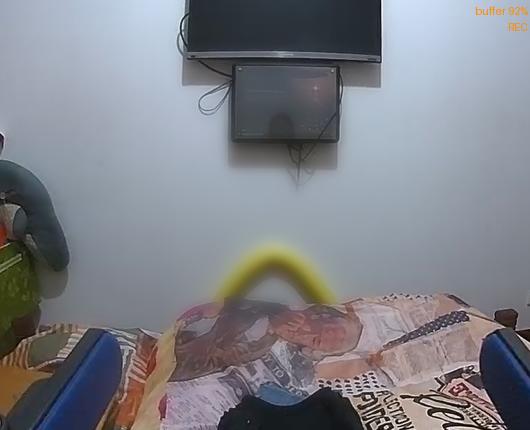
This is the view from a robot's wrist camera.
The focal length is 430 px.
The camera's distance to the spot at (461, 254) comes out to 1.75 metres.
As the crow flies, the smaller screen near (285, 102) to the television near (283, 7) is 0.37 metres.
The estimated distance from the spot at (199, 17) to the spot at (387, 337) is 1.27 metres.
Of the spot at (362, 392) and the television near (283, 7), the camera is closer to the spot at (362, 392).
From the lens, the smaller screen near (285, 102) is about 1.54 metres away.
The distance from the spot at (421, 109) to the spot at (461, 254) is 0.65 metres.
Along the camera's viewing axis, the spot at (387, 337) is 0.87 metres out.
